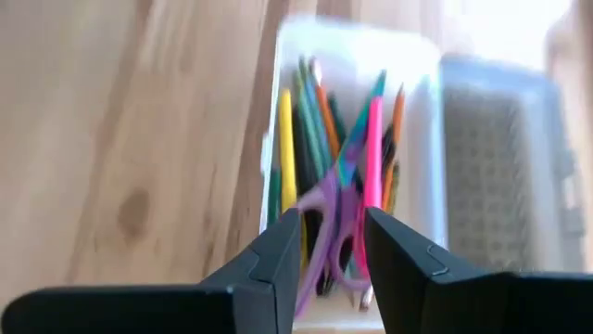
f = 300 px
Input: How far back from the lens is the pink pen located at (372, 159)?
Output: 216 millimetres
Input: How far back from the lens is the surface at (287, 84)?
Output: 248 millimetres
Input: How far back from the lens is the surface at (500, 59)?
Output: 321 millimetres
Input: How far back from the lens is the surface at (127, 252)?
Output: 197 millimetres
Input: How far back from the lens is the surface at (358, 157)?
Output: 230 millimetres
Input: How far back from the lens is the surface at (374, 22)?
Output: 291 millimetres
